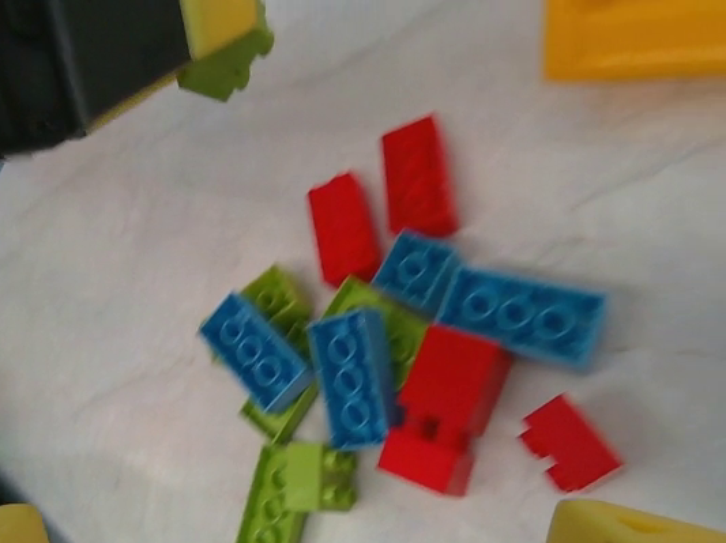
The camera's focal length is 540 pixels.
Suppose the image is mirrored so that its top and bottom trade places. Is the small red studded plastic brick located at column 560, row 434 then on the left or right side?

right

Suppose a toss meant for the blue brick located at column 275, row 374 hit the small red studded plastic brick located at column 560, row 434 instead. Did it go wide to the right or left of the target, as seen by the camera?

right

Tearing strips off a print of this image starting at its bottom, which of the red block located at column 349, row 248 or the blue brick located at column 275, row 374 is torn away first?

the blue brick

